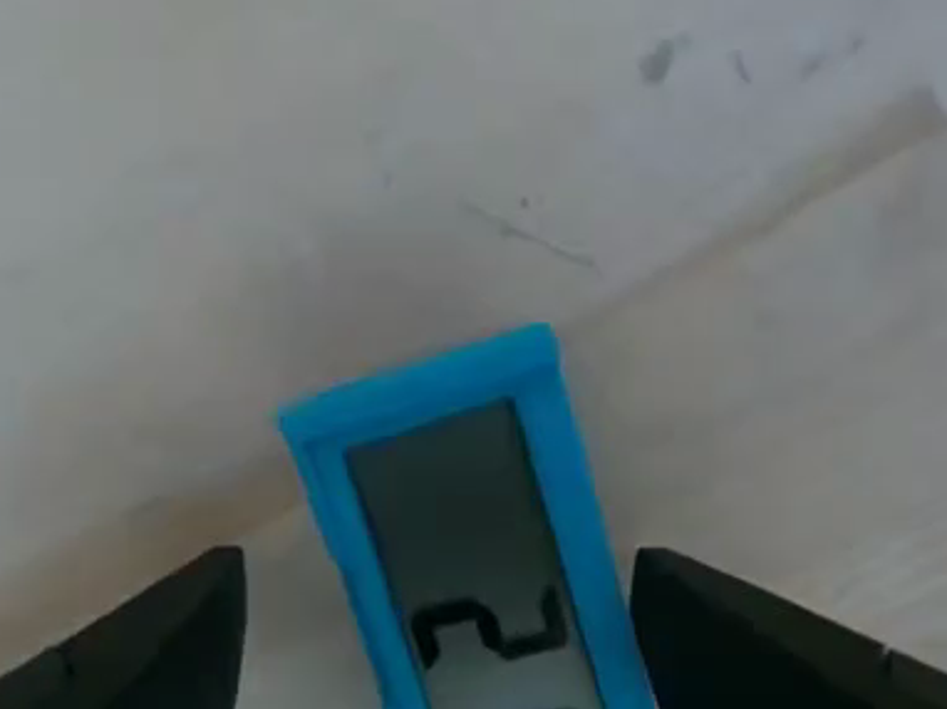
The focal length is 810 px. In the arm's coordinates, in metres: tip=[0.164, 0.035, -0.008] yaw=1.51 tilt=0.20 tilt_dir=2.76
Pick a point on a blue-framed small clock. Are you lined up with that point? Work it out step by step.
Blue-framed small clock: pixel (437, 447)
Going straight down, the gripper lands at: (437, 576)
Gap right in the image ≈ -0.001 m
Gap up in the image ≈ 0.020 m
Image right, in the arm's axes = (cos(yaw), sin(yaw)) = (cos(1.51), sin(1.51)) = (0.061, 0.998)
Image up, in the arm's axes = (-sin(yaw), cos(yaw)) = (-0.998, 0.061)
Move = gap right × image right + gap up × image up = -0.001 × (0.061, 0.998) + 0.020 × (-0.998, 0.061) = (-0.020, 0.000) m
Goal = tip + move = (0.164, 0.035) + (-0.020, 0.000) = (0.144, 0.035) m
Length of the move = √((-0.020)² + 0.000²) = 0.02000 m
Lined up (within 0.02 m)? 0.02000 ≥ 0.02, so no
